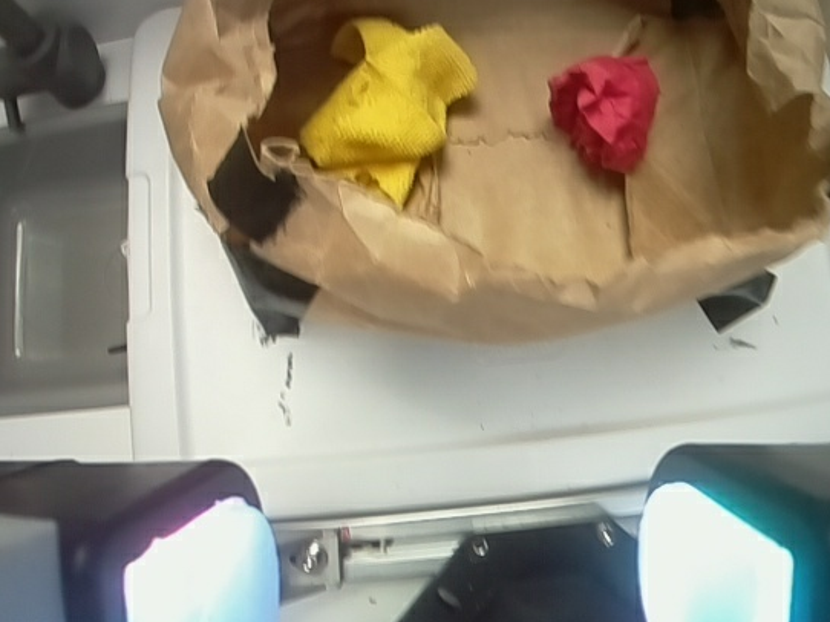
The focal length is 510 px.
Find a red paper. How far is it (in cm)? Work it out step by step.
Location: (604, 109)
Edge pixels: (604, 55), (604, 170)
Apparent span = 170 - 55 = 115 px
Physical span: about 5.3 cm
Distance from the camera = focal length * physical span / apparent span = 510 * 5.3 / 115 = 23.5 cm
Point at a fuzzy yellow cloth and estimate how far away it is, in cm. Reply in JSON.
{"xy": [386, 94], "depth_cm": 24.1}
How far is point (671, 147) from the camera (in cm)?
27.6
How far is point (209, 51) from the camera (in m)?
0.17
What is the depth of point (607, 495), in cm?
25.4
